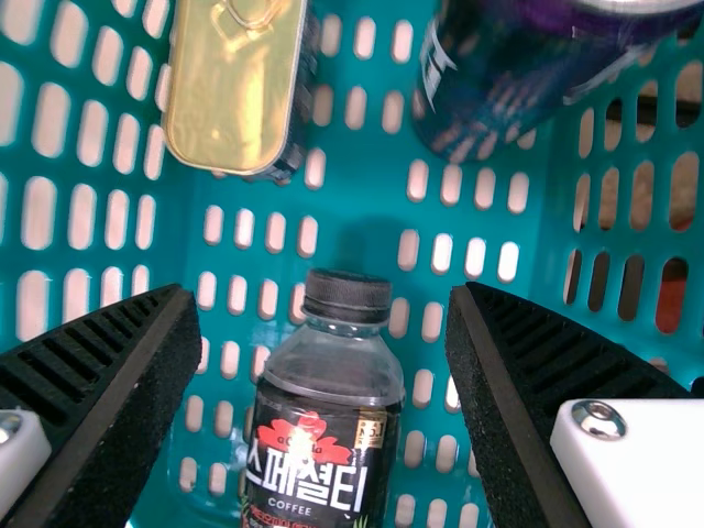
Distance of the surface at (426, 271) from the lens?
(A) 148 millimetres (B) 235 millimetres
(B)
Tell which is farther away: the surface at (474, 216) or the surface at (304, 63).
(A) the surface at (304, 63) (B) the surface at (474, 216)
(B)
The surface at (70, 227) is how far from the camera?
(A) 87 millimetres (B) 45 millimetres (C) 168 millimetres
(C)
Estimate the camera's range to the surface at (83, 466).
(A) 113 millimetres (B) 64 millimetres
(B)
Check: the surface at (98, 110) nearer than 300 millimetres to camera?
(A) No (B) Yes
(B)
